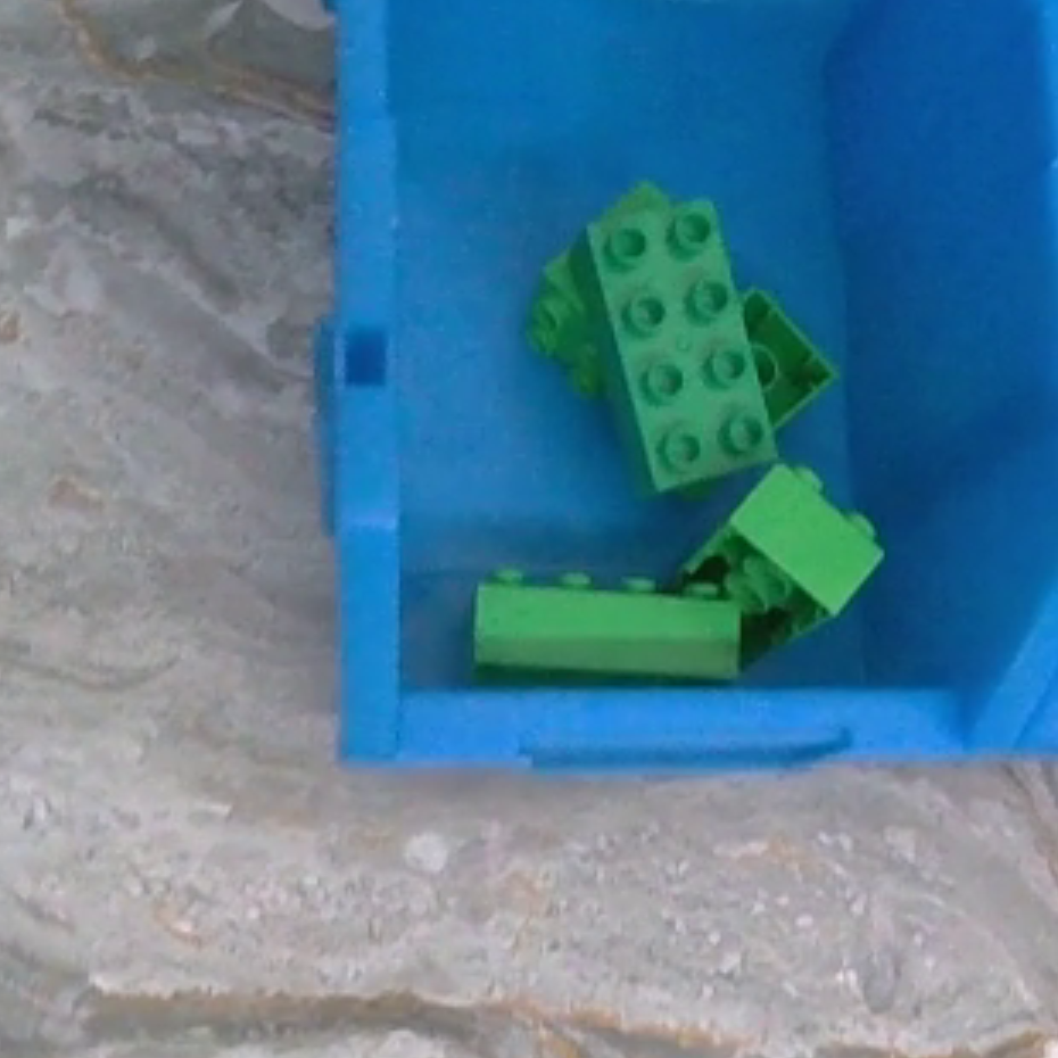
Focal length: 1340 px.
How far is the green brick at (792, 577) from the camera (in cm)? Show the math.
Real size ≈ 3.1 cm
Endpoints: (729, 520), (836, 616)
Size in the image = √((836 − 729)² + (616 − 520)²) = 144 px
Depth = focal length × real size / size in the image = 1340 × 3.1 / 144 = 28.8 cm
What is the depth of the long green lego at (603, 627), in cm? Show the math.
Real size ≈ 6.3 cm
Endpoints: (475, 621), (737, 635)
Size in the image = √((737 − 475)² + (635 − 621)²) = 262 px
Depth = focal length × real size / size in the image = 1340 × 6.3 / 262 = 32.2 cm
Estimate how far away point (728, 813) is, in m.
0.351
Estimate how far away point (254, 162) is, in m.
0.358
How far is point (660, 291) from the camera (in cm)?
31.3
